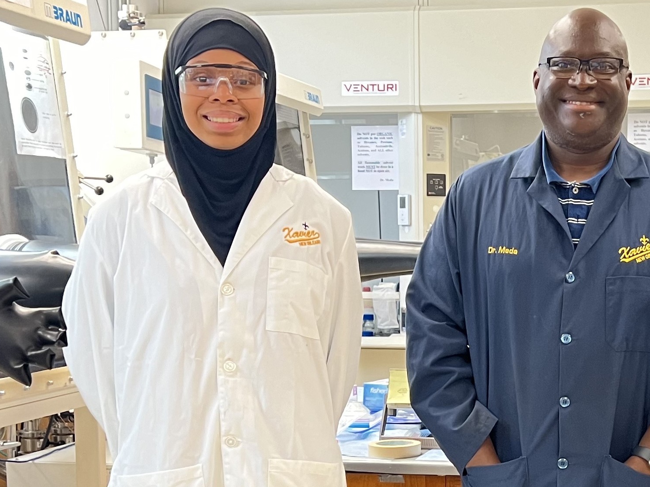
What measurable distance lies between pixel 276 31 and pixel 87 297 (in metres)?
2.66

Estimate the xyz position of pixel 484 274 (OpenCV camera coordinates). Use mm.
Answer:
(271, 53, 1506)

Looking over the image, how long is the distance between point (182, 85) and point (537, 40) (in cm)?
256

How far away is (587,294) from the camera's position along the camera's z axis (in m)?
1.43

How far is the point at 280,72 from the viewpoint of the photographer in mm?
3756

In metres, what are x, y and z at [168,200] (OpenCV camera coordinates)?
(-0.23, -0.06, 1.34)

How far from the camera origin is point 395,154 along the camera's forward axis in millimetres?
3874

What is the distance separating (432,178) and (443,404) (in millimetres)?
2442

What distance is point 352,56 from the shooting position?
372 cm

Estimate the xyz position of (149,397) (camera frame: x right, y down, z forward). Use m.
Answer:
(-0.25, 0.22, 1.28)

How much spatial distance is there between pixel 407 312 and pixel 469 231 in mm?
179

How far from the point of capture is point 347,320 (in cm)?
141

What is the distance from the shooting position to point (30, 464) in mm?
2079

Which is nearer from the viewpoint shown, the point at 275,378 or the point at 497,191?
the point at 275,378

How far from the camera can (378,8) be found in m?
3.73

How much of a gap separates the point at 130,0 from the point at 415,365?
318 cm

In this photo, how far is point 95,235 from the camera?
1.33 metres

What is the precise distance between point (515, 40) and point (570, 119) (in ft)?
7.44

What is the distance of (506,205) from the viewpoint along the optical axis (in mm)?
1524

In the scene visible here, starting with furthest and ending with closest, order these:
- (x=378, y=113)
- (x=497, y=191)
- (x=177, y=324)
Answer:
(x=378, y=113) → (x=497, y=191) → (x=177, y=324)

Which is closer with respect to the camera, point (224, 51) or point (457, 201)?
point (224, 51)

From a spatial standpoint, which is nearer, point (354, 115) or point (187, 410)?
point (187, 410)

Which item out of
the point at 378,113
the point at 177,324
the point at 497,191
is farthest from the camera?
the point at 378,113
